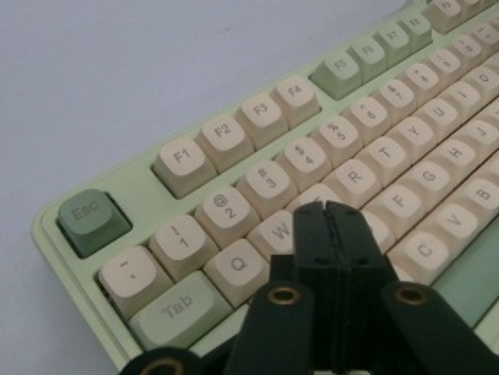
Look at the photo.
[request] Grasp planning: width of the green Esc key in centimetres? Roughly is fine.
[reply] 2 cm
